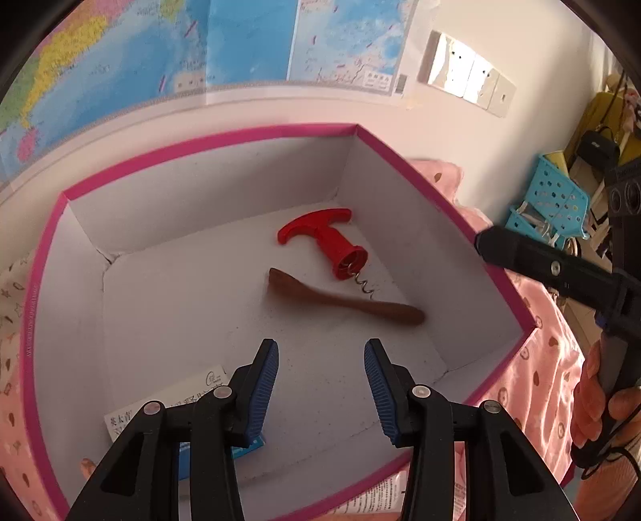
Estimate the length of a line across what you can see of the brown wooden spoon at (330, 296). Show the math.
Physical span ~ 14.6 cm
Opposite edges: (268, 279), (423, 322)
Apparent span = sqrt((423 - 268)**2 + (322 - 279)**2) = 161 px
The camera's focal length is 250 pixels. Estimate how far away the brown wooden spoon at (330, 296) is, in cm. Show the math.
Depth = focal length * physical span / apparent span = 250 * 14.6 / 161 = 22.7 cm
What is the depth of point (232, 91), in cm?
16.3
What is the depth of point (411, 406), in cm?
7.1
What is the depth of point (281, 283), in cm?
20.9
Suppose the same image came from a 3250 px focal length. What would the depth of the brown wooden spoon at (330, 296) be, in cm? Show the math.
Depth = focal length * physical span / apparent span = 3250 * 14.6 / 161 = 294.7 cm
